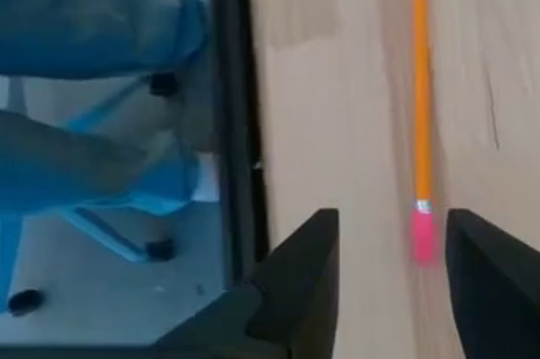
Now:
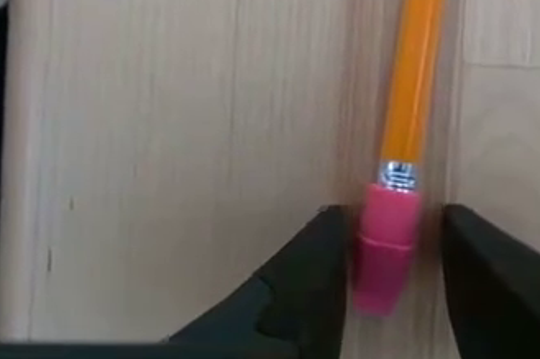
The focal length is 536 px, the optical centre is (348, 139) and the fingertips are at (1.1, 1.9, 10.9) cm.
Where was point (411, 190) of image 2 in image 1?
[429, 211]
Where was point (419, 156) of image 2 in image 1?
[431, 195]
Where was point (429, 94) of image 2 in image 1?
[430, 167]
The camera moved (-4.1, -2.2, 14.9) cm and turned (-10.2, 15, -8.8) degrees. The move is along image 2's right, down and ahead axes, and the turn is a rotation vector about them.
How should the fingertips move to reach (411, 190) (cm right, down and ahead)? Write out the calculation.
Same point in image 1: (429, 211)
Lens distortion: small
With the camera's turn undone = (429, 211) rotated by (10.2, -15, 8.8) degrees = (283, 115)
Parallax in x = 283 − 411 = -128 px
Pixels from centre = 283 − 348 = -65 px
Depth = (focal length × move right − pixels from centre × move ahead) / parallax = (536 × (-4.1) − (-65) × 14.9) / (-128) = (-2197.6 − (-968.5)) / (-128) = -1229.1 / (-128) = 9.6 cm
Right of the camera = (x − centre x) × depth / focal length = (411 − 348) × 9.6 / 536 = 1.1 cm
Down from the camera = (y − centre y) × depth / focal length = (190 − 139) × 9.6 / 536 = 0.9 cm
From the fingertips = (right, down, depth) − fingertips = (1.1, 0.9, 9.6) − (1.1, 1.9, 10.9) = (0.0, -1.0, -1.3) cm
If I closed now, would that point be between the fingertips? maybe
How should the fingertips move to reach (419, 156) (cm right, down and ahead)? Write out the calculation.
Same point in image 1: (431, 195)
Lens distortion: small
With the camera's turn undone = (431, 195) rotated by (10.2, -15, 8.8) degrees = (288, 100)
Parallax in x = 288 − 419 = -131 px
Pixels from centre = 288 − 348 = -60 px
Depth = (focal length × move right − pixels from centre × move ahead) / parallax = (536 × (-4.1) − (-60) × 14.9) / (-131) = (-2197.6 − (-894)) / (-131) = -1303.6 / (-131) = 10.0 cm
Right of the camera = (x − centre x) × depth / focal length = (419 − 348) × 10.0 / 536 = 1.3 cm
Down from the camera = (y − centre y) × depth / focal length = (156 − 139) × 10.0 / 536 = 0.3 cm
From the fingertips = (right, down, depth) − fingertips = (1.3, 0.3, 10.0) − (1.1, 1.9, 10.9) = (0.2, -1.6, -0.9) cm
If I closed now, would that point be between the fingertips? maybe
